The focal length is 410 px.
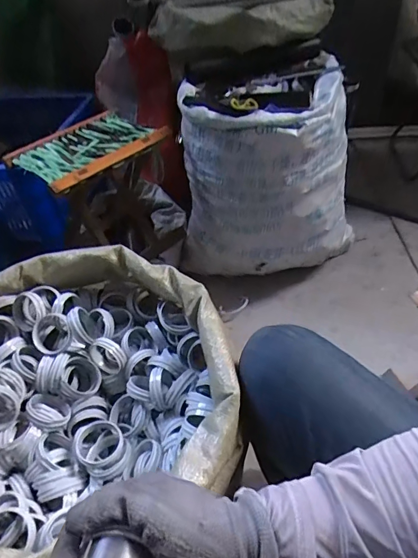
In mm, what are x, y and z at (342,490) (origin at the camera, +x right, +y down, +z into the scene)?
(101, 160, 310)

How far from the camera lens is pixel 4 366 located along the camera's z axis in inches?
22.48

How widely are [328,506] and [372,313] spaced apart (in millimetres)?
892

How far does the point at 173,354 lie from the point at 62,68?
4.974 ft

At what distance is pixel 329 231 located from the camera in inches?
42.74

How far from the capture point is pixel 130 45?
4.131 ft

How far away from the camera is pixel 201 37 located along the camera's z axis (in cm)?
99.7

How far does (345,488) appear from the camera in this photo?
310mm

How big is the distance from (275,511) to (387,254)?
1.083 m

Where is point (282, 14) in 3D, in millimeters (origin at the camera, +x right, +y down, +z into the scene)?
(179, -648, 994)

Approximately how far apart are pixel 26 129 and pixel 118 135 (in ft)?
2.006

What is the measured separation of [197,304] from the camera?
559mm

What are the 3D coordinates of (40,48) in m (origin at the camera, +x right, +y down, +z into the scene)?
(-0.687, -0.938, 1.659)

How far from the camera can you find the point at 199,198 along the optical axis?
1.049 metres

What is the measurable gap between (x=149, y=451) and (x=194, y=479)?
0.438 ft

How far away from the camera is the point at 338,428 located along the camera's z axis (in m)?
0.428

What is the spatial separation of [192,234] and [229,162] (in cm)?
29.9

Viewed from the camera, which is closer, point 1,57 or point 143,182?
point 143,182

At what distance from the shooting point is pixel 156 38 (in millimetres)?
1149

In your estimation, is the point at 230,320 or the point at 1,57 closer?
the point at 230,320

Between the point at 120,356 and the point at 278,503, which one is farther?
the point at 120,356

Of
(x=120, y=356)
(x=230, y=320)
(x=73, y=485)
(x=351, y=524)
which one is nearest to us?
(x=351, y=524)

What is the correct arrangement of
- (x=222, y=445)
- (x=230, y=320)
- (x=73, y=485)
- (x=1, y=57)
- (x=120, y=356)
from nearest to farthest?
(x=222, y=445) → (x=73, y=485) → (x=120, y=356) → (x=230, y=320) → (x=1, y=57)
